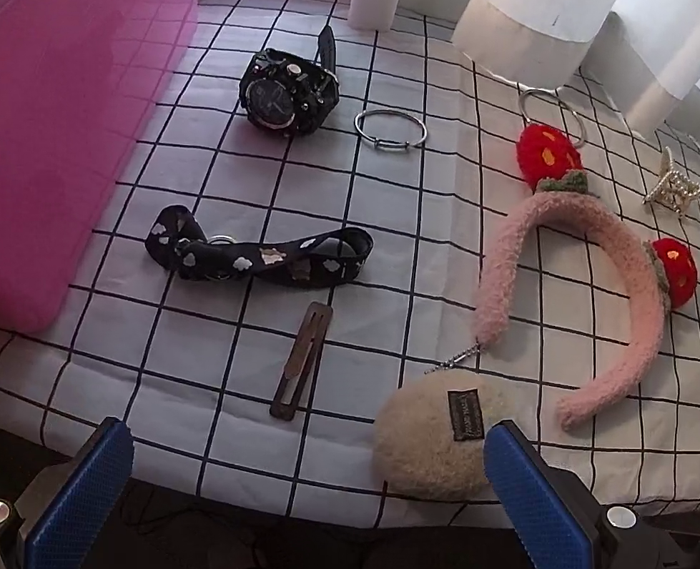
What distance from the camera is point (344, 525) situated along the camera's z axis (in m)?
0.207

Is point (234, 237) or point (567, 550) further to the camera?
point (234, 237)

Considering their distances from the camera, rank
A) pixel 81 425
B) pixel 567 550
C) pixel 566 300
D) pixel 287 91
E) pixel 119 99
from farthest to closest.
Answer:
1. pixel 566 300
2. pixel 287 91
3. pixel 119 99
4. pixel 81 425
5. pixel 567 550

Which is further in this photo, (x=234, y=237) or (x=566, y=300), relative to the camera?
(x=566, y=300)

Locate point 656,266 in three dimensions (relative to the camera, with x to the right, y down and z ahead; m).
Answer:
(0.232, -0.016, 0.271)

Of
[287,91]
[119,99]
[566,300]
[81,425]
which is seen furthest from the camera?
[566,300]

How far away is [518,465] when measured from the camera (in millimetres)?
94

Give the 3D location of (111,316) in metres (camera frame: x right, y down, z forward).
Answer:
(-0.139, 0.018, 0.230)

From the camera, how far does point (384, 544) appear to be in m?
0.846

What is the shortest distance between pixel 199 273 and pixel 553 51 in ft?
1.157

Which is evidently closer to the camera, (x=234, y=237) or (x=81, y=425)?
(x=81, y=425)

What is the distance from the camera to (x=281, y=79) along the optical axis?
0.258 meters

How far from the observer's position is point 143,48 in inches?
9.28

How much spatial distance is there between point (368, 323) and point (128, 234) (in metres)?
0.160

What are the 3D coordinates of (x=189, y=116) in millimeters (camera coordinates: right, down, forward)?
(-118, -128, 297)

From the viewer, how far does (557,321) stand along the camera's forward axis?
0.911ft

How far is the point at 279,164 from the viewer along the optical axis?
0.948 feet

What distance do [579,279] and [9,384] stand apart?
387 mm

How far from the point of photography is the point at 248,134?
11.67 inches

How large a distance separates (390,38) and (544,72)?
15.0cm

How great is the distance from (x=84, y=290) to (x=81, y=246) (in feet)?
0.093

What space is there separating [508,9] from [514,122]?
10.2 cm

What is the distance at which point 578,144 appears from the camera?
35.5cm
